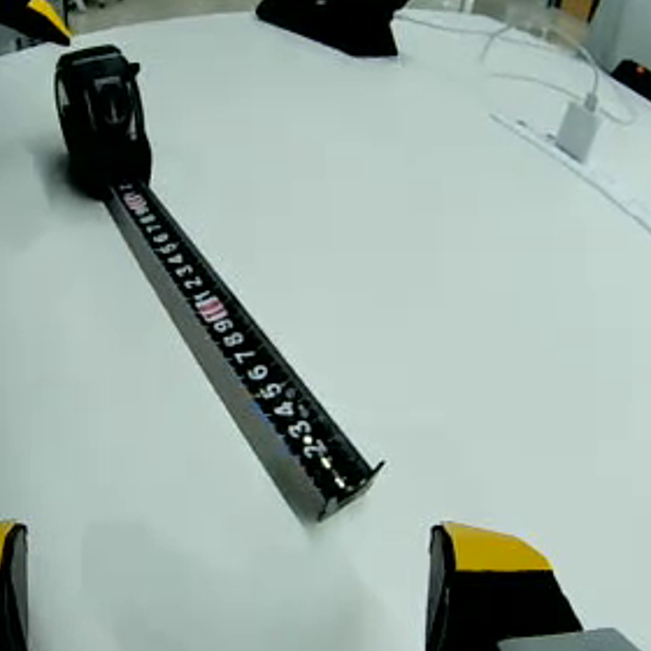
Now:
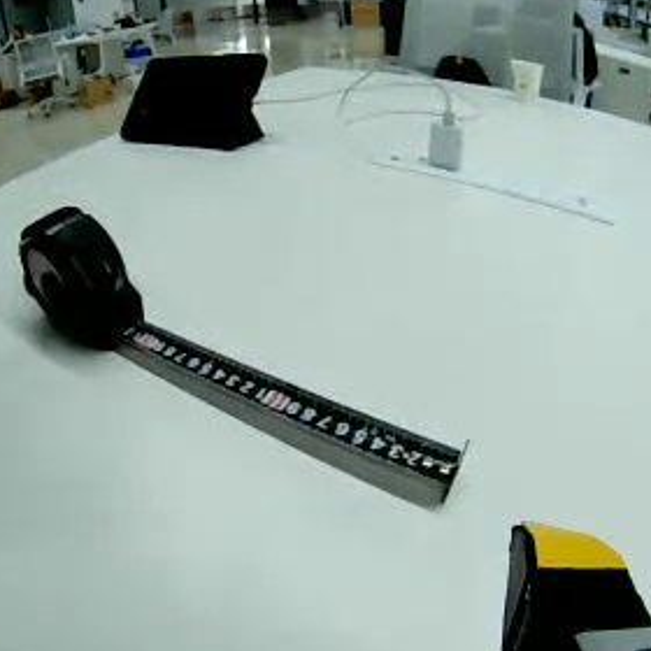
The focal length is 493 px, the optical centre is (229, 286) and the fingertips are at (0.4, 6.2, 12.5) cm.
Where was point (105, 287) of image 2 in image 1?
[113, 133]
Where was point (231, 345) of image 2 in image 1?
[215, 236]
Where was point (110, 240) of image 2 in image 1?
[135, 89]
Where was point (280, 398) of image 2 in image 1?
[217, 309]
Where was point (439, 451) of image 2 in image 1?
[347, 456]
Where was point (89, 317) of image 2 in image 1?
[91, 159]
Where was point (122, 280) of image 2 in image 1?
[136, 132]
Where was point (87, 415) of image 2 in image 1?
[40, 252]
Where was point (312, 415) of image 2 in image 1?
[237, 341]
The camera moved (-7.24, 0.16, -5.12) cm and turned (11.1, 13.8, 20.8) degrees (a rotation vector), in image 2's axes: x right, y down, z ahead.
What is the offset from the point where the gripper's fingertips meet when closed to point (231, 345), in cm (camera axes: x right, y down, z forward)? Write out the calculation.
In image 1: (215, 236)
Lens distortion: small
Without the rotation = (215, 236) rotated by (-11.1, -13.8, -20.8) degrees = (95, 361)
Shift in x = 95 - 231 = -136 px
Pixels from centre = 95 - 229 = -134 px
Depth = (focal length × move right - pixels from centre × move ahead) / shift = (493 × (-7.24) - (-134) × (-5.12)) / (-136) = (-3569.32 - 686.08) / (-136) = -4255.4 / (-136) = 31.3 cm
Right of the camera = (x - centre x) × depth / focal length = (231 - 229) × 31.3 / 493 = 0.1 cm
Down from the camera = (y - centre y) × depth / focal length = (345 - 286) × 31.3 / 493 = 3.7 cm
Offset = (right, down, depth) - fingertips = (0.1, 3.7, 31.3) - (0.4, 6.2, 12.5) = (-0.3, -2.5, 18.8) cm
Between the fingers? no
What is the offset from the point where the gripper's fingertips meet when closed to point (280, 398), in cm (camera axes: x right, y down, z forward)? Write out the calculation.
In image 1: (217, 309)
Lens distortion: small
Without the rotation = (217, 309) rotated by (-11.1, -13.8, -20.8) degrees = (123, 433)
Shift in x = 123 - 280 = -157 px
Pixels from centre = 123 - 229 = -106 px
Depth = (focal length × move right - pixels from centre × move ahead) / shift = (493 × (-7.24) - (-106) × (-5.12)) / (-157) = (-3569.32 - 542.72) / (-157) = -4112.04 / (-157) = 26.2 cm
Right of the camera = (x - centre x) × depth / focal length = (280 - 229) × 26.2 / 493 = 2.7 cm
Down from the camera = (y - centre y) × depth / focal length = (398 - 286) × 26.2 / 493 = 6.0 cm
Offset = (right, down, depth) - fingertips = (2.7, 6.0, 26.2) - (0.4, 6.2, 12.5) = (2.3, -0.2, 13.7) cm
Between the fingers? no
